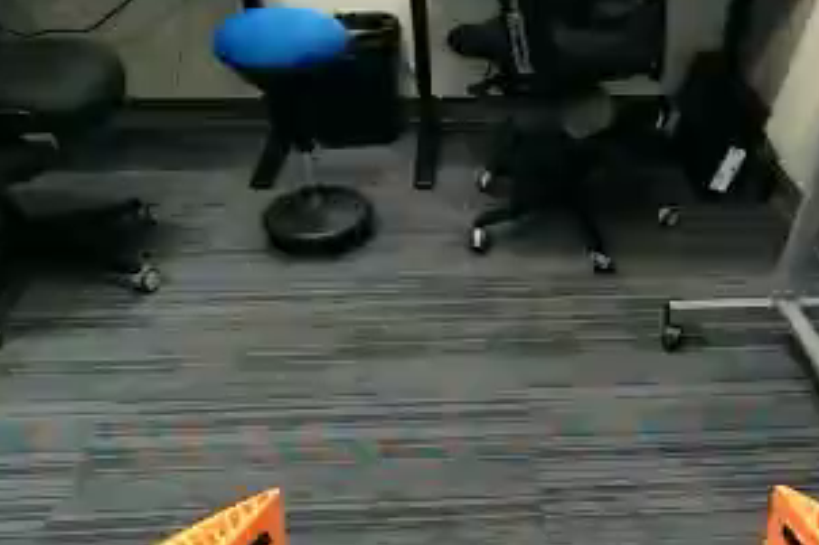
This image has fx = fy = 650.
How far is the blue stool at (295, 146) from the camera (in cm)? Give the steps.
Real size ≈ 60.5 cm
Edges: (276, 5), (311, 252)
Size in the image = √((311 - 276)² + (252 - 5)²) = 249 px
Distance = focal length × real size / size in the image = 650 × 60.5 / 249 = 157.9 cm
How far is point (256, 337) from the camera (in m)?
1.571
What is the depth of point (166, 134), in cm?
248.0
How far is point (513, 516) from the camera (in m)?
1.188
